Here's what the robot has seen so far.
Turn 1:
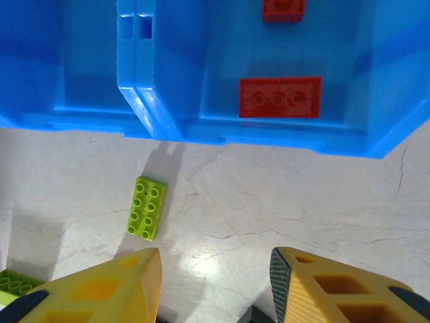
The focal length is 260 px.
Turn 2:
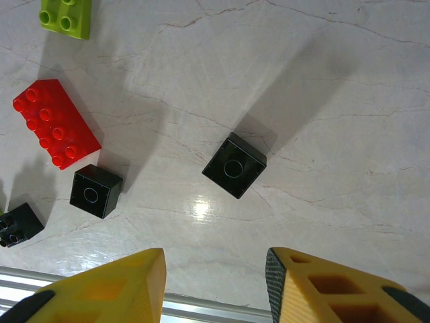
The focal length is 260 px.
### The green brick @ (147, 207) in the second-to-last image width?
1.3 in

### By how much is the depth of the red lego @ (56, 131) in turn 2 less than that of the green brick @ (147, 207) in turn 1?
2.9 in

